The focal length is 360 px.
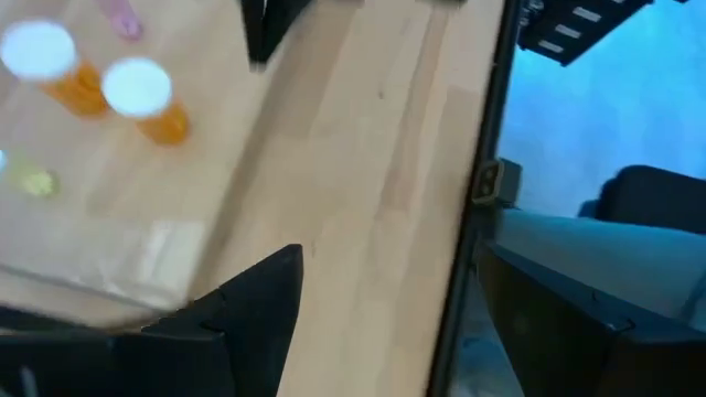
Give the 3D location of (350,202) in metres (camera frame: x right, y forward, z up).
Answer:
(-0.006, 0.385, -0.001)

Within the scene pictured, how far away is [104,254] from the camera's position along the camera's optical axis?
0.941 feet

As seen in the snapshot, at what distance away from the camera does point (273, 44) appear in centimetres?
20.3

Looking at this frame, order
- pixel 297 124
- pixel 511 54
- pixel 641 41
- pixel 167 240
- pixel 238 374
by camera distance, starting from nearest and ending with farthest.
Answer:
pixel 238 374 < pixel 167 240 < pixel 297 124 < pixel 511 54 < pixel 641 41

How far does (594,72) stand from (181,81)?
186.4 cm

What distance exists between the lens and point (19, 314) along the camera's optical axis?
30.1 centimetres

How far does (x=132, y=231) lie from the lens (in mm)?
295

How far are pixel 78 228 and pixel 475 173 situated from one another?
0.40 m

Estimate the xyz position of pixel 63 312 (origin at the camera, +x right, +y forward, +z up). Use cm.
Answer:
(-25.4, 30.6, -9.6)

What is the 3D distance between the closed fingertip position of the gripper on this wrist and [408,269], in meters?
0.28

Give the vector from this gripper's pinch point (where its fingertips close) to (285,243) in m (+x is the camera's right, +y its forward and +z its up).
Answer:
(-0.082, 0.251, -0.023)

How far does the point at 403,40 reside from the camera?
17.58 inches

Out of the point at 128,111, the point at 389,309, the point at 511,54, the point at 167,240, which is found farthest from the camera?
the point at 511,54

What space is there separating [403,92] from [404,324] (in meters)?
0.27

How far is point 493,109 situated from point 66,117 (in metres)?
0.45

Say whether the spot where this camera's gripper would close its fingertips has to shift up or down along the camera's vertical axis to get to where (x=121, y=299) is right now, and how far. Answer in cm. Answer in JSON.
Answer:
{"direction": "down", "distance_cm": 5.9}

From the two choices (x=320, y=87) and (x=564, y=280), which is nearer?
(x=564, y=280)

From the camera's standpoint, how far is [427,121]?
0.43 m

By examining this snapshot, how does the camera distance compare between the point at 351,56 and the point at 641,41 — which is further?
the point at 641,41

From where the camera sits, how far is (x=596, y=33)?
0.63m

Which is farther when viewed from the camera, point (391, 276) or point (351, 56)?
point (351, 56)

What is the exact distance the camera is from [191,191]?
1.024 feet

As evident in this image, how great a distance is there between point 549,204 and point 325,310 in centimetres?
130.9

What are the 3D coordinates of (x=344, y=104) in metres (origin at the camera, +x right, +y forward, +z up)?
(-0.013, 0.410, 0.112)

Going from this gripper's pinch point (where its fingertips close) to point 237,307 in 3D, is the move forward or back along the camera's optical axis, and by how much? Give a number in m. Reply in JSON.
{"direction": "back", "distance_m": 0.042}

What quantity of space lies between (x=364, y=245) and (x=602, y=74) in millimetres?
1803

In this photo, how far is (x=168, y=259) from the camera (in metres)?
0.29
